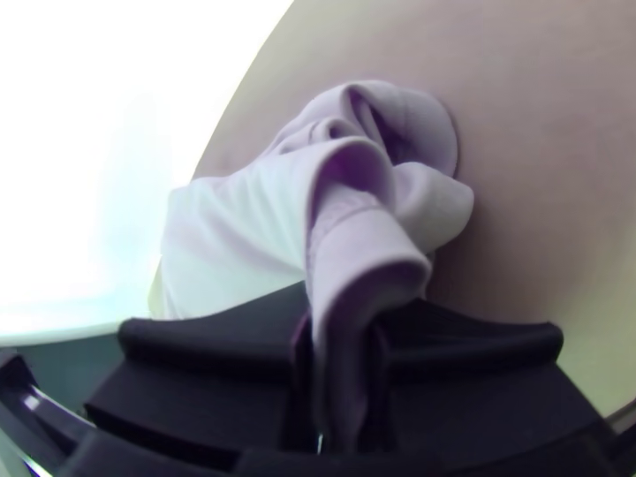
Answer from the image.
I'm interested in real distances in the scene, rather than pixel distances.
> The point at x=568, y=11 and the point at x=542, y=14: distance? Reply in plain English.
The point at x=568, y=11 and the point at x=542, y=14 sit about 1.0 cm from each other.
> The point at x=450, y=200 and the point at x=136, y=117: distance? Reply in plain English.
The point at x=450, y=200 and the point at x=136, y=117 sit about 28.0 cm from each other.
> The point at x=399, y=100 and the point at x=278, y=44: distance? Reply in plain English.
The point at x=399, y=100 and the point at x=278, y=44 sit about 11.3 cm from each other.
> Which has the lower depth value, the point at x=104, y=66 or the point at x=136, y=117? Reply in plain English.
Between the point at x=104, y=66 and the point at x=136, y=117, the lens is nearest to the point at x=104, y=66.
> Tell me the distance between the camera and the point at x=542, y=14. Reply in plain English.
The distance from the camera to the point at x=542, y=14 comes out to 5.7 cm.
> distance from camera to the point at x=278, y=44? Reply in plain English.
The point at x=278, y=44 appears at a camera distance of 15.9 cm.
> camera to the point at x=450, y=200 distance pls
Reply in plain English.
The distance from the camera to the point at x=450, y=200 comes out to 8.7 cm.
